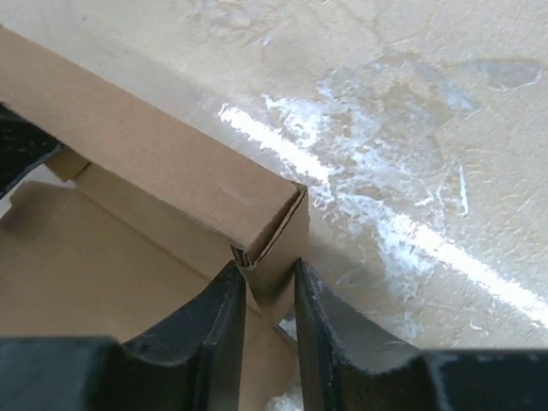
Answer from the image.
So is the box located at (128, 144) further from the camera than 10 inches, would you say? no
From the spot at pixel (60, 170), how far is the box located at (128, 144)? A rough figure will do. 4 inches
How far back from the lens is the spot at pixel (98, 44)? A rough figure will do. 9 inches
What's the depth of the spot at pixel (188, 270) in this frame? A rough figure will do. 7 inches
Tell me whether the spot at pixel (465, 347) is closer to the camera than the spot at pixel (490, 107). yes
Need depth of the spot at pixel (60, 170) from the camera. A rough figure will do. 8 inches
